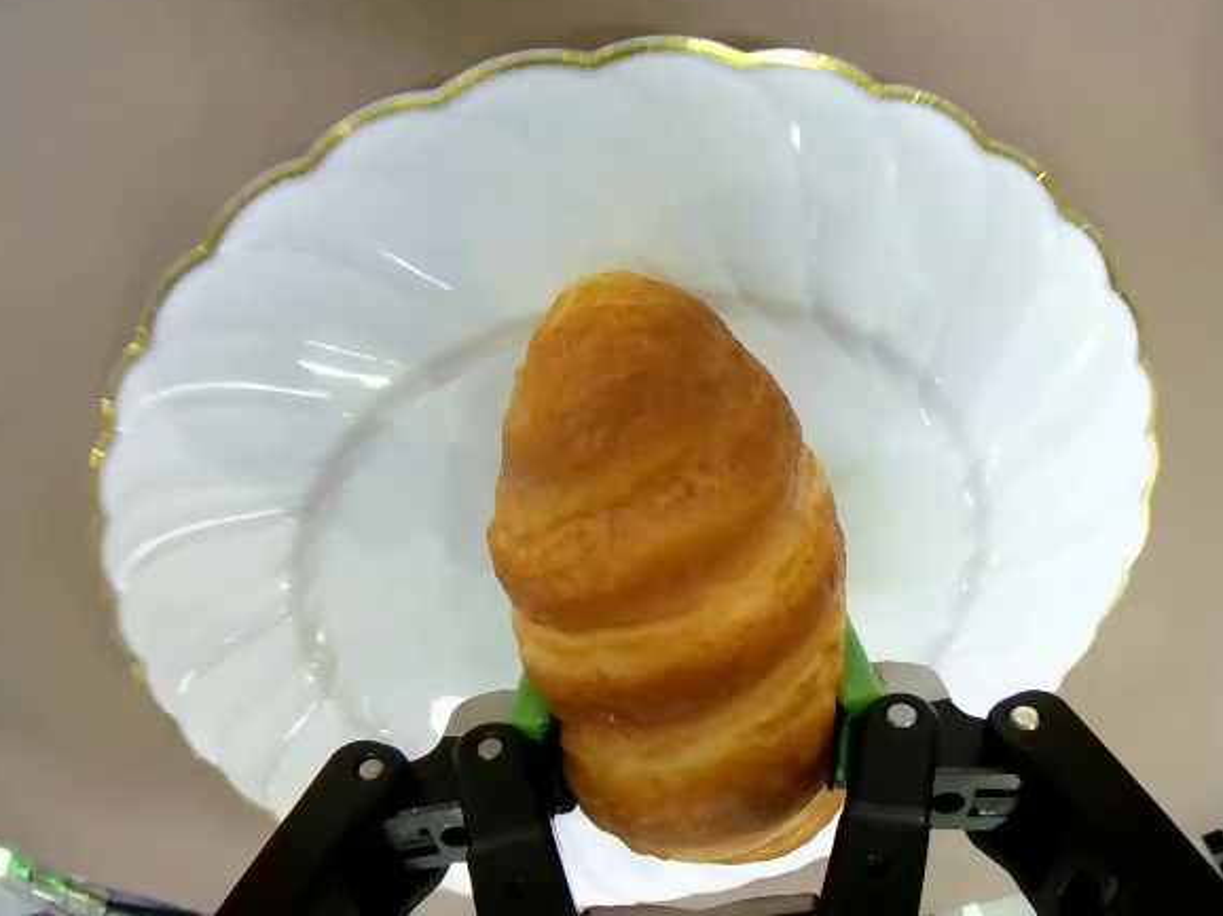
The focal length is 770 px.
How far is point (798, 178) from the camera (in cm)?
10.3
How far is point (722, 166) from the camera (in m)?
0.102
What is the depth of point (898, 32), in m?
0.105
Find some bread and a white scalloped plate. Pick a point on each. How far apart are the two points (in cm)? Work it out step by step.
Bread: at (665, 536), depth: about 9.8 cm
White scalloped plate: at (299, 470), depth: about 12.2 cm
Gap across the image: about 6.1 cm
Depth gap = 12.2 - 9.8 = 2.4 cm
Straight-line distance = sqrt(gap across the image^2 + depth gap^2) = sqrt(6.1^2 + 2.4^2) = 6.6 cm
